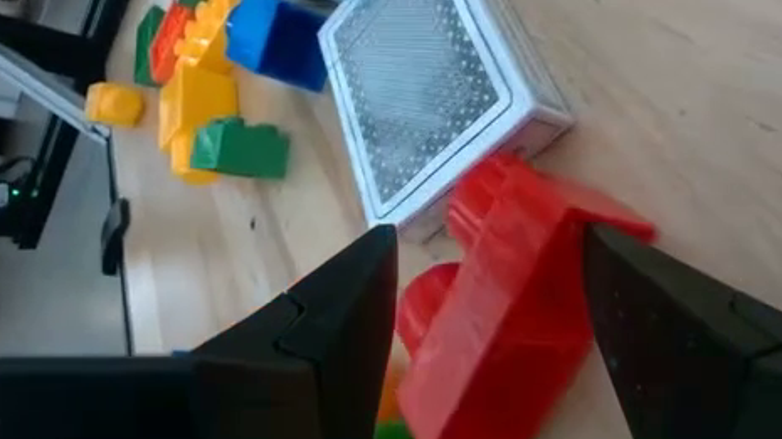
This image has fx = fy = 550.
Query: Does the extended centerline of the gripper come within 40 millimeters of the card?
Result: Yes.
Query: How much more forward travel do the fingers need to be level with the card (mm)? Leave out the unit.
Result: 57
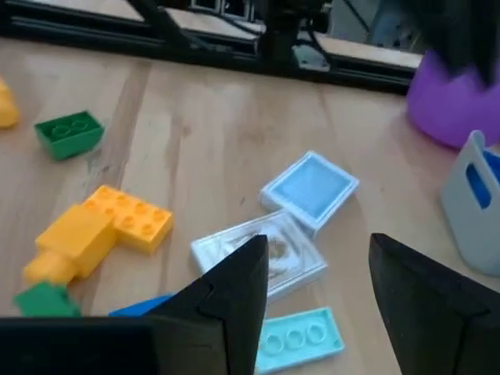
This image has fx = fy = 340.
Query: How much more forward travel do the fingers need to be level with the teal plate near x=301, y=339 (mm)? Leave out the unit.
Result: 87
